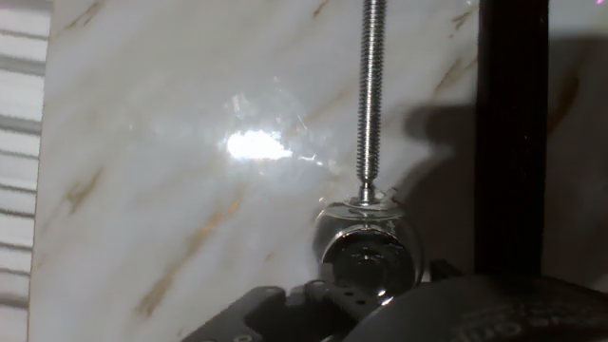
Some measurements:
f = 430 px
Let me know the depth of pixel [285, 220]. Use m.
0.329 meters

Let me know the depth of pixel [382, 33]. Use m.
0.309 meters

Let me know the depth of pixel [349, 155]. Use m.
0.324 meters

Let me know the depth of pixel [69, 84]. Use m.
0.326 meters

Let me know the depth of pixel [180, 14]. Use m.
0.320 meters

Let me know the depth of pixel [370, 29]. Use m.
0.306 meters

Has pixel [273, 122] got more than 0.2 meters of space between it and the camera?
Yes

